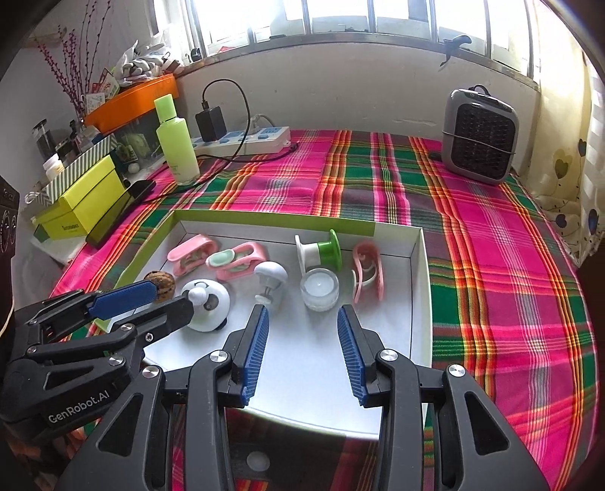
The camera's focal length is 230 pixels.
### what is distance of the spot at pixel (380,184) to the camera
Use mm. Reply in plain English.
The spot at pixel (380,184) sits 267 millimeters from the camera.

### Are the camera and the spot at pixel (483,335) separated by more than 300 millimeters? Yes or no?
No.

### how far away is the spot at pixel (186,72) from the camera in this shot
Use mm. Reply in plain English.
From where the picture was taken, the spot at pixel (186,72) is about 431 millimeters away.

### Which is at a greater distance from the camera, the spot at pixel (439,259) or the spot at pixel (491,321)? Reply in plain English.
Of the spot at pixel (439,259) and the spot at pixel (491,321), the camera is farther from the spot at pixel (439,259).

### Could you estimate how far the spot at pixel (397,284) is from the camera in mm? Reply in plain English.
From the lens, the spot at pixel (397,284) is about 172 millimeters away.

### What's the camera depth reading for the spot at pixel (435,297) in mm? Reply in plain English.
The estimated depth of the spot at pixel (435,297) from the camera is 160 millimeters.

### What's the 3D distance the spot at pixel (491,321) to the spot at pixel (435,297) in mm? Reply in plain English.
Measured in 3D, the distance from the spot at pixel (491,321) to the spot at pixel (435,297) is 57 millimeters.

